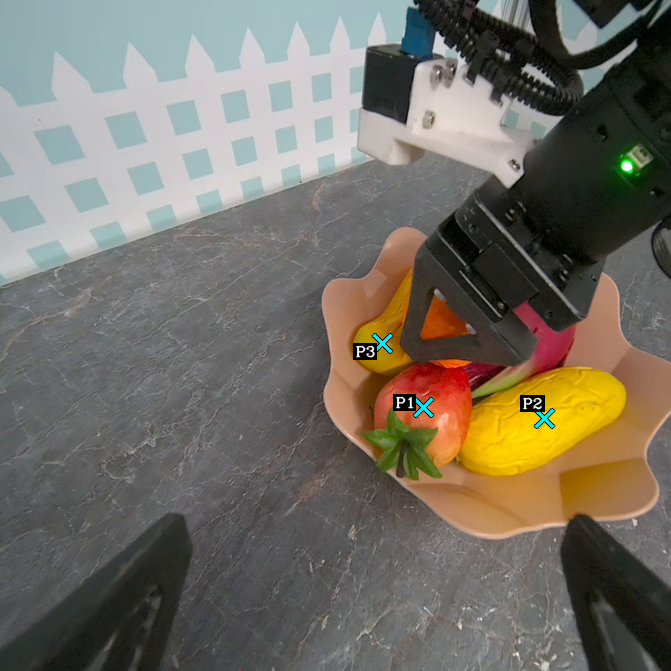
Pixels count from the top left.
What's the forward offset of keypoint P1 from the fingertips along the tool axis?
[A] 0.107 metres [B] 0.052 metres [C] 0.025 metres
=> A
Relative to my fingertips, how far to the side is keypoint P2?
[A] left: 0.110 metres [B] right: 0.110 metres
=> B
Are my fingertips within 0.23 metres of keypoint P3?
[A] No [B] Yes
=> B
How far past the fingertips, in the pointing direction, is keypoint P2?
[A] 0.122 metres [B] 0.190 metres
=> A
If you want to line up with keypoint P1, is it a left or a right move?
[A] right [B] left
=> A
